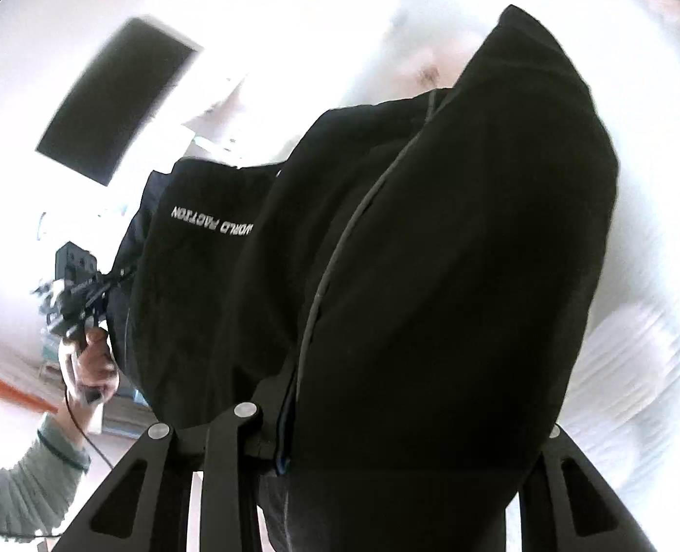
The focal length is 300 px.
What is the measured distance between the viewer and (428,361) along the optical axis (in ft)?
0.239

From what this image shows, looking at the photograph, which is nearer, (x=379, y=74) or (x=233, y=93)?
(x=379, y=74)

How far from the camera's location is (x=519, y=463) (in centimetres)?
5.9

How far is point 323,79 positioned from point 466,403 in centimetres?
68.7

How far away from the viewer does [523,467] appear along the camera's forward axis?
0.191 feet

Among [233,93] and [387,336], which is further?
[233,93]

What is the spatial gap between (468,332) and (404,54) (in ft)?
1.675

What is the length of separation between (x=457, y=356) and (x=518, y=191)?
4.7cm

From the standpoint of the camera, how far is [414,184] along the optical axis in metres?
0.089

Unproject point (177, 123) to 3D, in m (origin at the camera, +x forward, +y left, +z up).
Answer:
(1.570, 1.072, 0.993)

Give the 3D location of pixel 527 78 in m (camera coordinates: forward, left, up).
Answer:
(0.071, -0.063, 0.068)

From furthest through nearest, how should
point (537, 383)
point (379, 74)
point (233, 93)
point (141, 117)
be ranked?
1. point (233, 93)
2. point (141, 117)
3. point (379, 74)
4. point (537, 383)

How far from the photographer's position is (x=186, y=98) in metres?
1.558

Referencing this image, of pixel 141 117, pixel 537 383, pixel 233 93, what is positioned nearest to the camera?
pixel 537 383

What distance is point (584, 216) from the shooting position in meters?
0.062

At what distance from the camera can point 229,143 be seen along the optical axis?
1.842 metres

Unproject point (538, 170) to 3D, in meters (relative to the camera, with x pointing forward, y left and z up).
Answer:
(0.067, -0.055, 0.030)

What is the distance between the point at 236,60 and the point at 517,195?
7.820 ft

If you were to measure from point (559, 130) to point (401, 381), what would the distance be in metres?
0.089

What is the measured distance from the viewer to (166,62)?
4.407 ft

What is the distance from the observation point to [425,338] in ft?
0.244

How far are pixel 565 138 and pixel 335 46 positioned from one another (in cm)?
79.4
